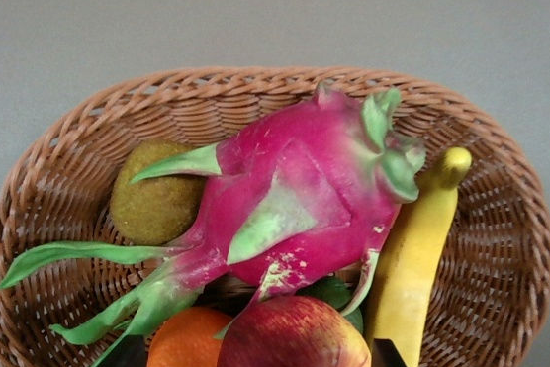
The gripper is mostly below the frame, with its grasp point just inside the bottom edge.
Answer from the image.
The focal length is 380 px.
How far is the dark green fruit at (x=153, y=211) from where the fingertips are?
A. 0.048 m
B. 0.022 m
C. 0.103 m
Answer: C
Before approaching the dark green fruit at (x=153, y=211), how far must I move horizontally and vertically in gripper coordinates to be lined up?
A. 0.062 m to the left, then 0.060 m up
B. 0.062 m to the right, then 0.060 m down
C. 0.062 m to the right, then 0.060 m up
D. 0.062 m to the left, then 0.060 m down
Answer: A
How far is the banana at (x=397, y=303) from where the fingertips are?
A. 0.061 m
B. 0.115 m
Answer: B
